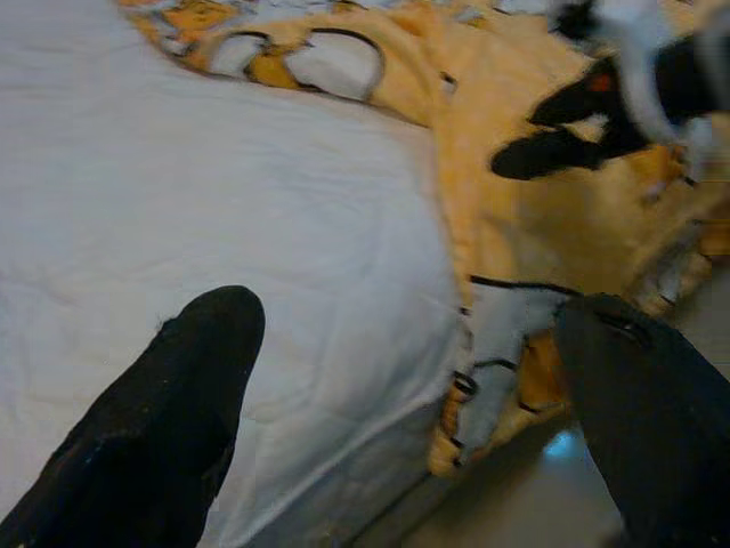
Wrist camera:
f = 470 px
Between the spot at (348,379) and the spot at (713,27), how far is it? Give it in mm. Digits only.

292

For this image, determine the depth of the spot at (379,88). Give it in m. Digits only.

0.492

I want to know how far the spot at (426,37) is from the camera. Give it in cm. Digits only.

47.3

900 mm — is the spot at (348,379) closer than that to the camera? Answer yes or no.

yes

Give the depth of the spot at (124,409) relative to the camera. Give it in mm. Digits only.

61

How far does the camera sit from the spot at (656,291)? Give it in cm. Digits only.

64.9

